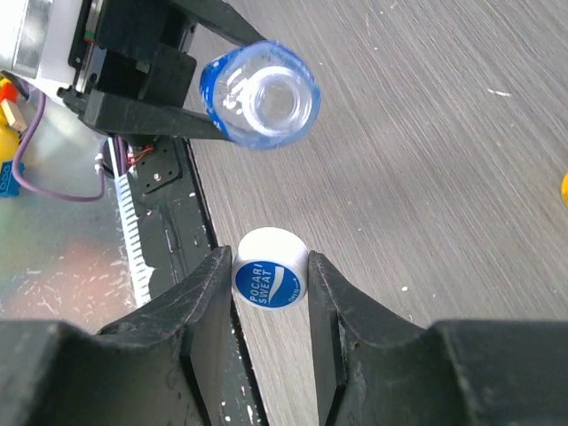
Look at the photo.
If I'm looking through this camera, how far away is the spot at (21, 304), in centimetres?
It's roughly 59.0 centimetres from the lens.
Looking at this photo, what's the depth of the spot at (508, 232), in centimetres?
38.4 centimetres.
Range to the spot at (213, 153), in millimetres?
Roughly 543 millimetres from the viewpoint.
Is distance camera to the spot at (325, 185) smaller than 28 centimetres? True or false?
false
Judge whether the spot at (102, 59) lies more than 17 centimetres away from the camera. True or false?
true
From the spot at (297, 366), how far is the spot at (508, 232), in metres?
approx 0.259 metres
